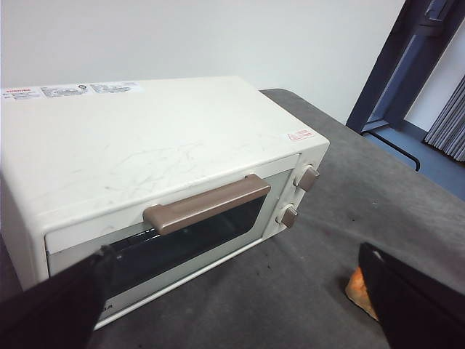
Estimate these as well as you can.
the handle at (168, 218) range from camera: 27.8 cm
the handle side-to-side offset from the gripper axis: 5.9 cm to the left
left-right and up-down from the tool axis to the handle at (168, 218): 5.9 cm to the left, 6.1 cm down
